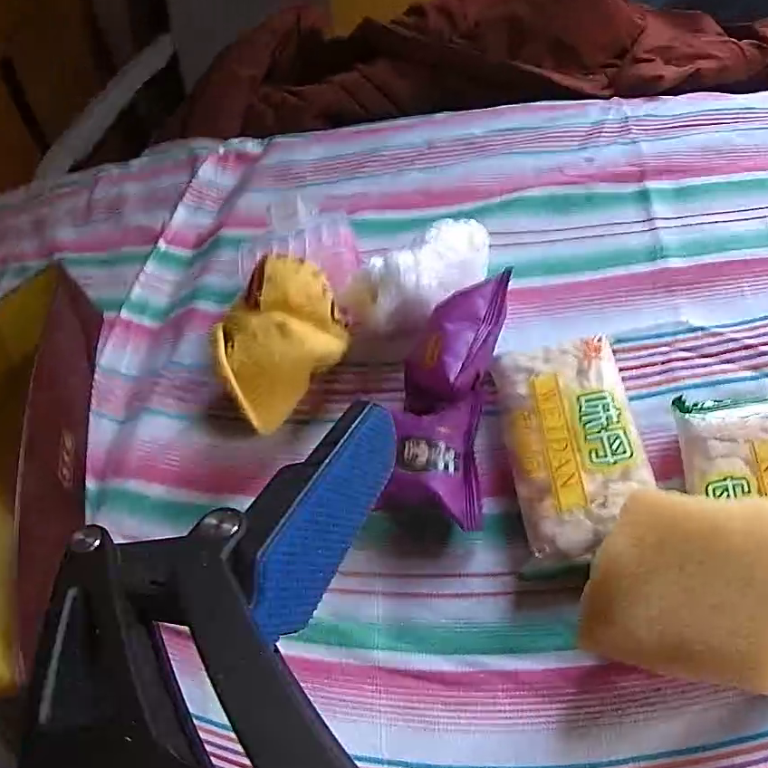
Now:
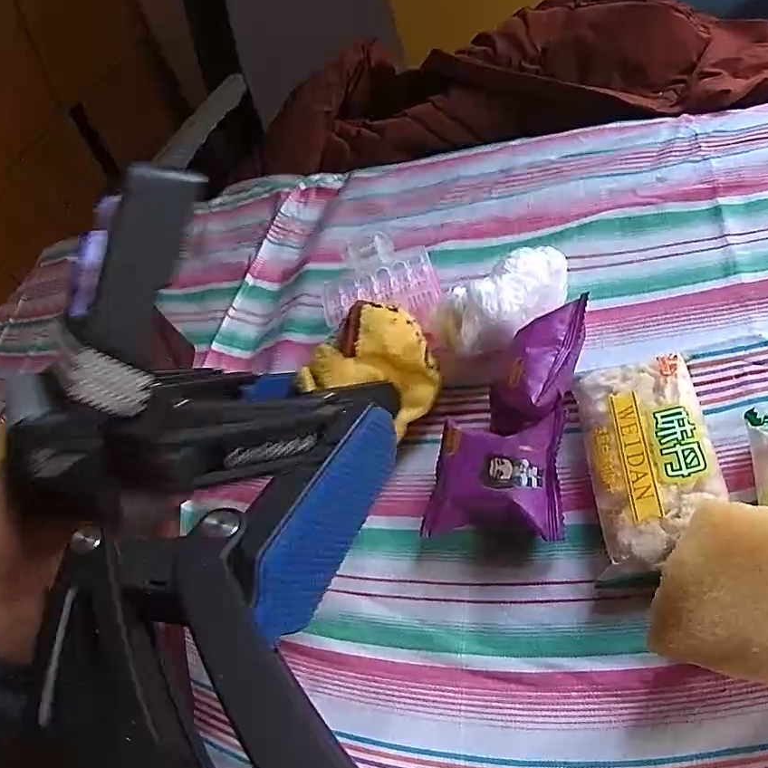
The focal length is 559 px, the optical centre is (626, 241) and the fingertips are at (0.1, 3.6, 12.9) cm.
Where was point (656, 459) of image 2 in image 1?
[579, 445]
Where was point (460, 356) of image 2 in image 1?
[374, 330]
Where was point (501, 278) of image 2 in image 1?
[420, 250]
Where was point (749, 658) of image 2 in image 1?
[691, 656]
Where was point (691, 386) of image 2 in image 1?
[616, 370]
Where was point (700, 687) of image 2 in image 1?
[631, 687]
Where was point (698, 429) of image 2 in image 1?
[624, 415]
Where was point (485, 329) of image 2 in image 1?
[402, 302]
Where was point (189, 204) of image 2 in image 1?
[108, 164]
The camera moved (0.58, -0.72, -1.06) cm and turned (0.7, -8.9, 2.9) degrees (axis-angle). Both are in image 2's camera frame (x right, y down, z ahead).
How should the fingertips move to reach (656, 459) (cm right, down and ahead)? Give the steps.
Match in image 1: (579, 445)
Lens distortion: too large to triangulate
Depth ≈ 20.8 cm
Right of the camera ≈ 1.2 cm
Down from the camera ≈ 8.6 cm
Offset = (right, down, depth) − fingertips = (1.2, 8.6, 20.8) − (0.1, 3.6, 12.9) = (1.1, 5.0, 7.9) cm
Between the fingers? no
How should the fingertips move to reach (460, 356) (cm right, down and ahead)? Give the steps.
Match in image 1: (374, 330)
Lens distortion: too large to triangulate
Depth ≈ 26.1 cm
Right of the camera ≈ -8.1 cm
Down from the camera ≈ 5.6 cm
Offset = (right, down, depth) − fingertips = (-8.1, 5.6, 26.1) − (0.1, 3.6, 12.9) = (-8.2, 2.0, 13.2) cm
Between the fingers? no
